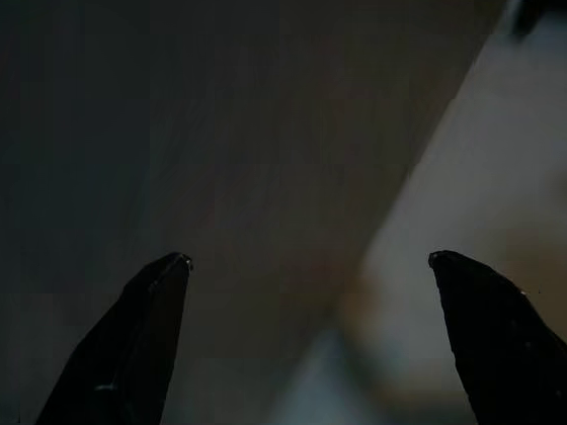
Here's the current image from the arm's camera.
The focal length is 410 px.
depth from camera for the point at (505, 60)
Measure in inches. 33.5 inches from the camera.
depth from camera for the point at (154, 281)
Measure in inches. 3.6 inches from the camera.
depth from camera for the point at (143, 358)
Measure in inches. 3.1 inches from the camera.
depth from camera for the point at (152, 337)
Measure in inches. 3.3 inches from the camera.
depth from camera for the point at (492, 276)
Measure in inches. 3.6 inches from the camera.
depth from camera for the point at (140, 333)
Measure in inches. 3.1 inches from the camera.
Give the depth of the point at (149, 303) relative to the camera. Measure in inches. About 3.4 inches.
